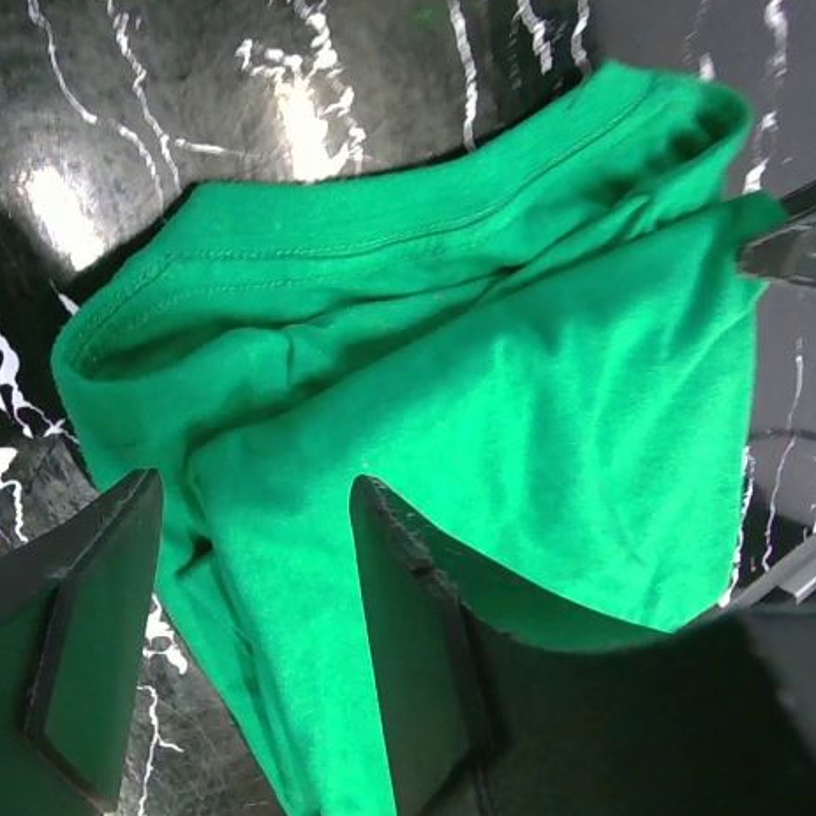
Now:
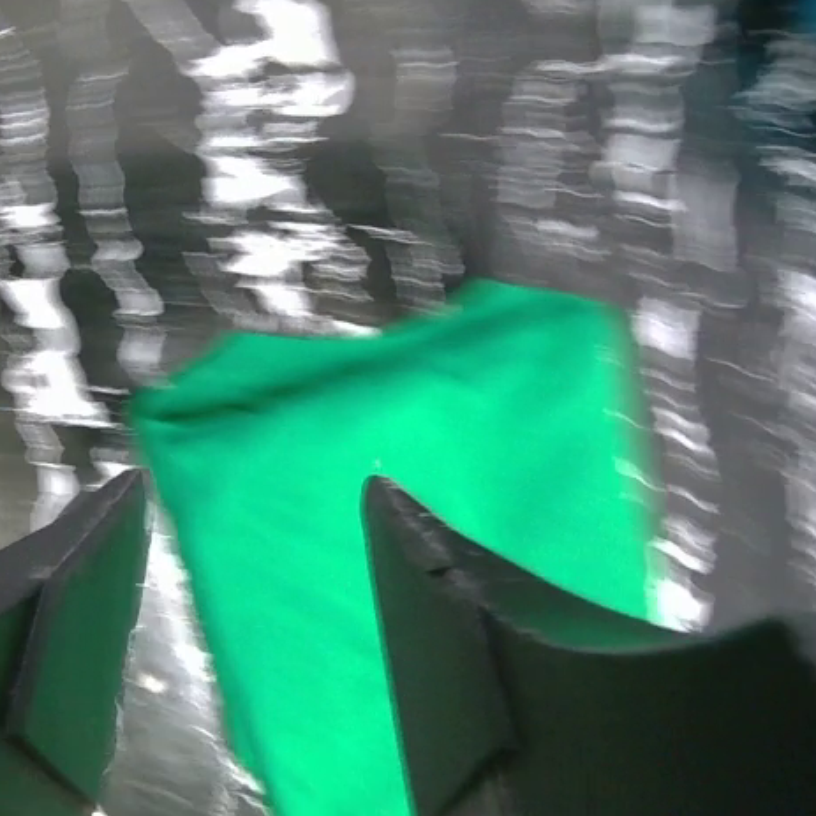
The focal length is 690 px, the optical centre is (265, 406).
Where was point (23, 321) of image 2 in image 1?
out of view
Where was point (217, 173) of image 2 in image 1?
out of view
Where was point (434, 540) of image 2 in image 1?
on the gripper
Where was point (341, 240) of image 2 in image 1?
out of view
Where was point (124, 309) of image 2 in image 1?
out of view
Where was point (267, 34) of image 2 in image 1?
out of view
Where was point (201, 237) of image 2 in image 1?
out of view
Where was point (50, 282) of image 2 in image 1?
out of view
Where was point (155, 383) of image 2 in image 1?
out of view
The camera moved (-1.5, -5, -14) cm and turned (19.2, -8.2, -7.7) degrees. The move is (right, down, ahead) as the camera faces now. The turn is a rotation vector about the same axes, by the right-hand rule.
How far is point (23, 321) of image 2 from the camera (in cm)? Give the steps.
In image 1: out of view, so can't triangulate
Depth by eye ≈ 26.6 cm
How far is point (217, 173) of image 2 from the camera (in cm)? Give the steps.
In image 1: out of view, so can't triangulate
Depth by eye ≈ 28.6 cm
